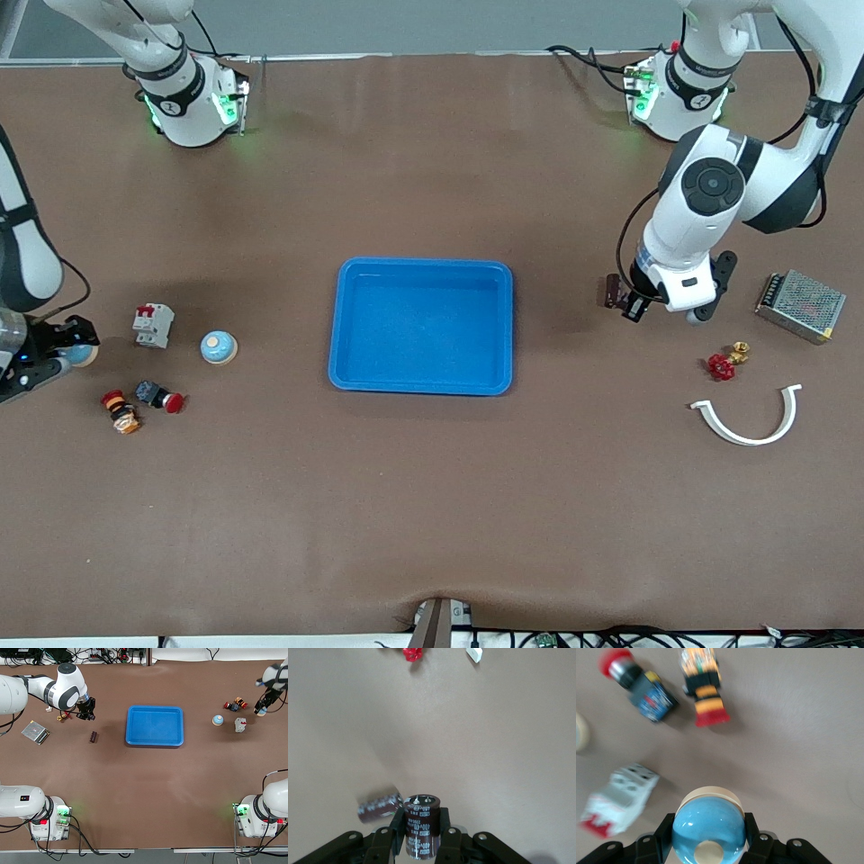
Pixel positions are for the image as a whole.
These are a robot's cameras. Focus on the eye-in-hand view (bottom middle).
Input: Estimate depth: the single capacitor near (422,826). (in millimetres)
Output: Approximately 135mm
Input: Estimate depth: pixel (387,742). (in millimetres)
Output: Approximately 263mm
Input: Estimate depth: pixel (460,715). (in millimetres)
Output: Approximately 259mm
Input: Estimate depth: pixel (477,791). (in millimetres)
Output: Approximately 270mm
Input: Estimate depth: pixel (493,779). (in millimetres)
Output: Approximately 268mm
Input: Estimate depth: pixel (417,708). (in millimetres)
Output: Approximately 258mm
